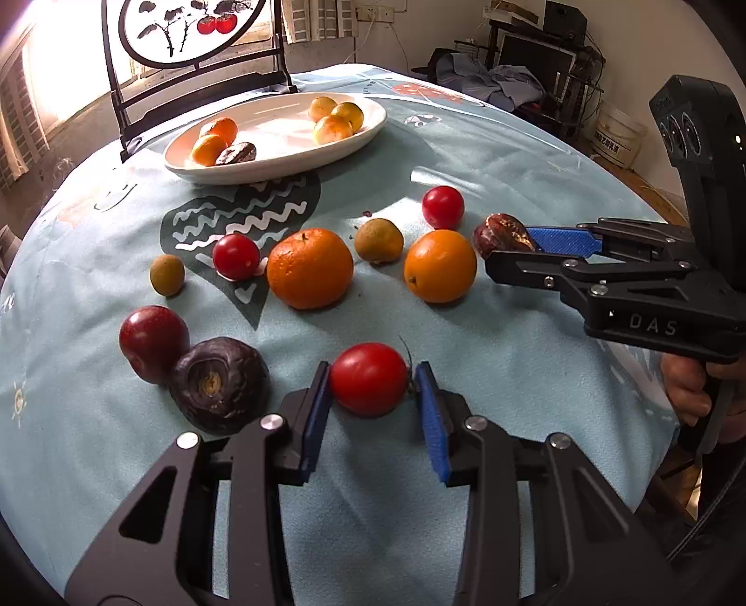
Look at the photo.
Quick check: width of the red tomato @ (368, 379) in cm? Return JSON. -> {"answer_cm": 3}
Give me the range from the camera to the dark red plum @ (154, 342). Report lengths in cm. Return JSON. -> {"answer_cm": 10}
